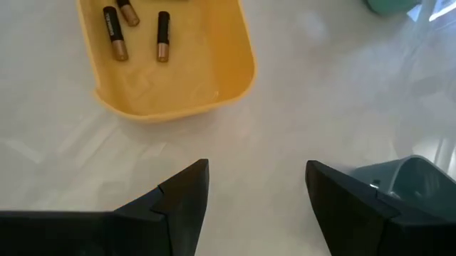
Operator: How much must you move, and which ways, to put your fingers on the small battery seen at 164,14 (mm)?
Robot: Travel 67 millimeters left, 82 millimeters up and 120 millimeters forward.
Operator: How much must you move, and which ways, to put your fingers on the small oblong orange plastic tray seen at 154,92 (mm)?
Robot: Travel 73 millimeters left, 21 millimeters up and 92 millimeters forward.
